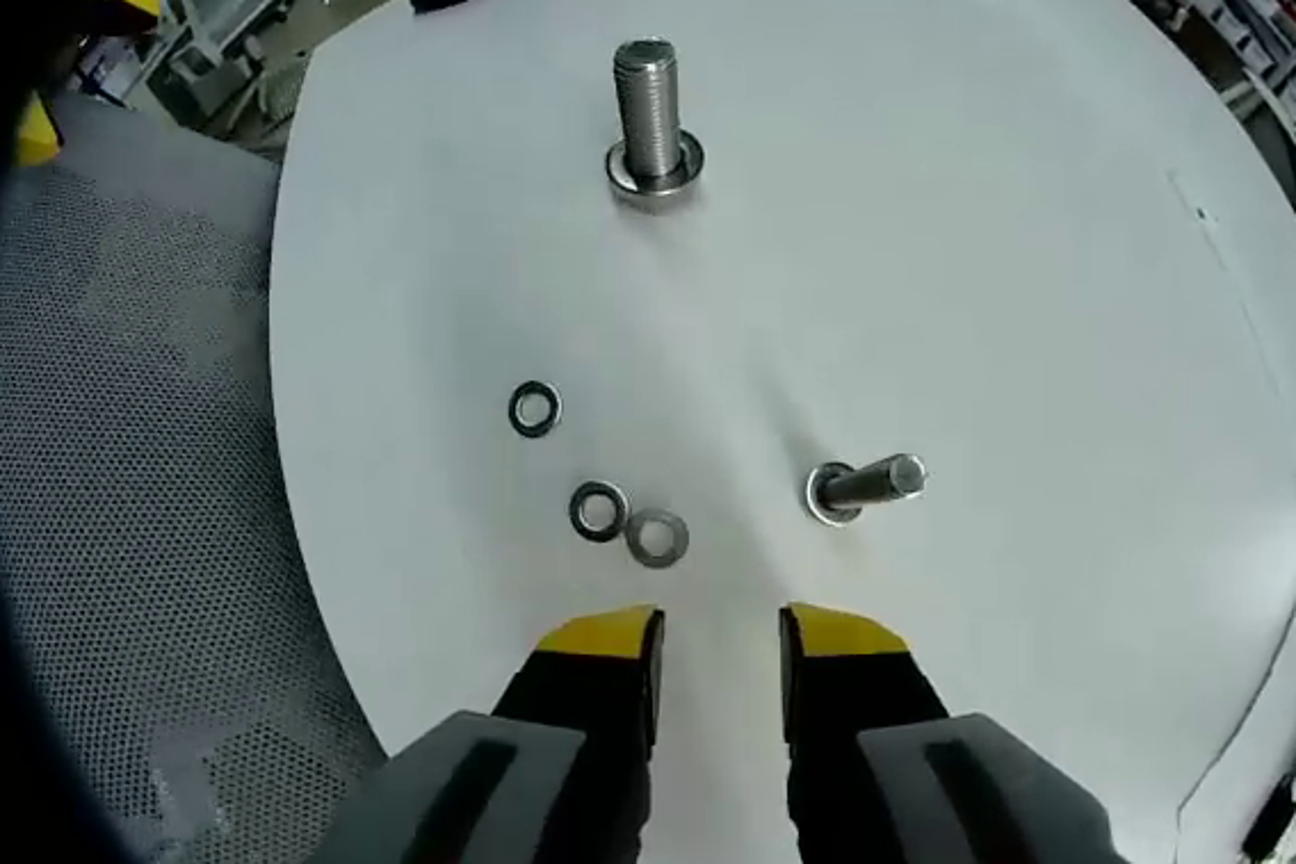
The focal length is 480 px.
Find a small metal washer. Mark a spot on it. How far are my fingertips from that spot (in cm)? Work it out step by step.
Where the fingertips would meet: at (736, 591), depth ≈ 12.8 cm
Small metal washer: at (642, 518), depth ≈ 14.7 cm
Forward = object depth − fingertip depth = 14.7 − 12.8 = 1.9 cm
Right of the fingertips ≈ -2.8 cm
Down from the fingertips ≈ -1.7 cm
Straight-line distance = √(forward² + right² + down²) = √(1.9² + (-2.8)² + (-1.7)²) = 3.8 cm
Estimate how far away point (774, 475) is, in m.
0.151
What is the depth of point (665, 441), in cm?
15.4
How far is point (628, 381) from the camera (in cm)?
15.9
